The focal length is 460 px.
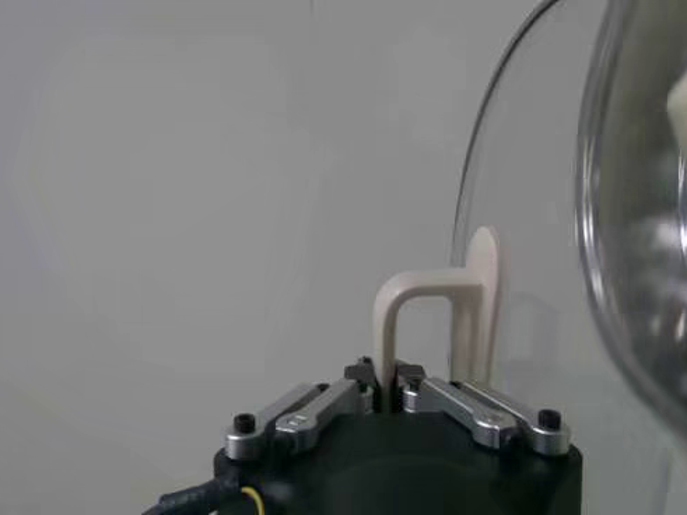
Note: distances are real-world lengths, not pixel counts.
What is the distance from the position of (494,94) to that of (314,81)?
19.5 centimetres

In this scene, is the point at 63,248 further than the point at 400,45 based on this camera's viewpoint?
Yes

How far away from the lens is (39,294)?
0.582 meters

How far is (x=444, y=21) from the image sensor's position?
47.7 centimetres

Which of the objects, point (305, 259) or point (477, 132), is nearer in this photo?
point (477, 132)

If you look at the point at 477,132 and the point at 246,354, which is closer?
the point at 477,132

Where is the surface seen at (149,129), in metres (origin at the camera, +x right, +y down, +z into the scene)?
(-0.224, -0.148, 0.537)

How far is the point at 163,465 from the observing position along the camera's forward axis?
59.2 centimetres

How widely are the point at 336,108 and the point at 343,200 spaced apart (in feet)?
0.329

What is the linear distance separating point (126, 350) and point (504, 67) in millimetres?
552

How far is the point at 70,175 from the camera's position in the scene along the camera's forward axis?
558 millimetres

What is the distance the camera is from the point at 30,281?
579mm

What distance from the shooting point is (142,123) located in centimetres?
53.7

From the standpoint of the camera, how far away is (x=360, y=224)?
52.1cm

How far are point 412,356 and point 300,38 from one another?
37.8cm

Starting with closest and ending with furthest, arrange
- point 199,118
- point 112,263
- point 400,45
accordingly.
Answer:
point 400,45 → point 199,118 → point 112,263

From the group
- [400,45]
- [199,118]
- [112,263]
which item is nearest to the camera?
[400,45]

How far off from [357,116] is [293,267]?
0.184m

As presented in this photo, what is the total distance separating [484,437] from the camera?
6.06 inches

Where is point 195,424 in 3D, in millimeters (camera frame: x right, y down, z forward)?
(-186, 210, 580)

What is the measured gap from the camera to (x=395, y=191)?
511 millimetres

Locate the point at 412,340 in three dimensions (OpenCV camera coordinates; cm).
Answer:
(8.1, 9.8, 53.9)

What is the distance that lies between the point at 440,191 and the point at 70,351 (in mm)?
498
